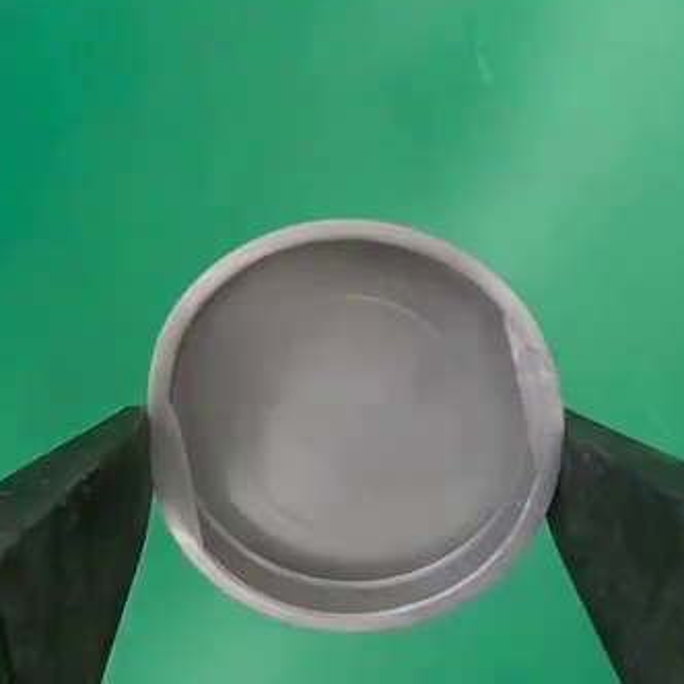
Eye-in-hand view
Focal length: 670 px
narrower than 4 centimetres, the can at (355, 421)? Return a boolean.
false
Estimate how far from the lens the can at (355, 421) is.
Measured from the camera, the can at (355, 421) is 10.5 centimetres away.
